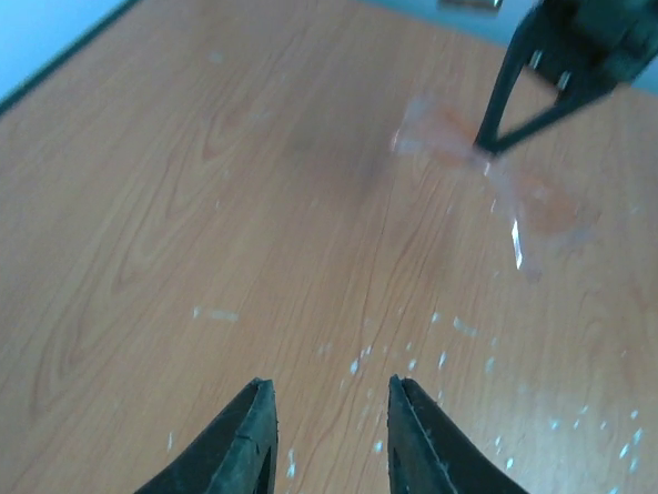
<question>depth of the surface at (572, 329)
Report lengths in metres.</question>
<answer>Roughly 0.361 m.</answer>
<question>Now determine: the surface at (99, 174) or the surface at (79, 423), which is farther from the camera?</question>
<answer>It's the surface at (99, 174).</answer>
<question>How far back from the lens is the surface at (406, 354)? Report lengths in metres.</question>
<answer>About 0.329 m.</answer>
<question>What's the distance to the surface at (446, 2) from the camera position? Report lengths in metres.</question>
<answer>0.279 m from the camera.</answer>
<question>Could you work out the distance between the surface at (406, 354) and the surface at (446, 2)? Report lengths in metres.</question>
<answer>About 0.245 m.</answer>
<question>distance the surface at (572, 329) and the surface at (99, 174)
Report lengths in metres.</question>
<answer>0.427 m or so.</answer>
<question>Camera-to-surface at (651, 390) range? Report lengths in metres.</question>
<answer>Approximately 0.341 m.</answer>
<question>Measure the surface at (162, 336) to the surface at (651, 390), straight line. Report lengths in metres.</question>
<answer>Somewhere around 0.380 m.</answer>
